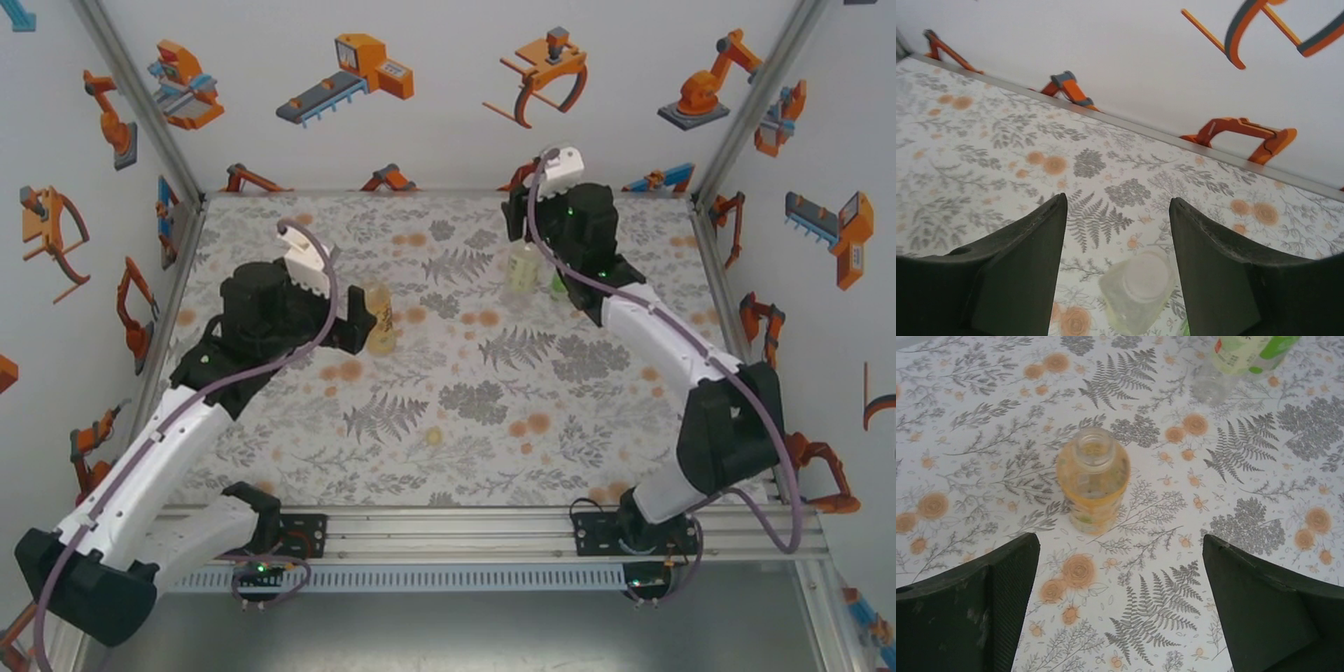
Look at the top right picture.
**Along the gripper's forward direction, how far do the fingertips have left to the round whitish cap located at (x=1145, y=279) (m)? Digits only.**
0.047

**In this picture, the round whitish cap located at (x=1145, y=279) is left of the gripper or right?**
right

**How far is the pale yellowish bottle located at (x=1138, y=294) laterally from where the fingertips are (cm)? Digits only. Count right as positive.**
2.4

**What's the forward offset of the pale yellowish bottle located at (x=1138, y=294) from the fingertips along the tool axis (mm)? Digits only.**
27

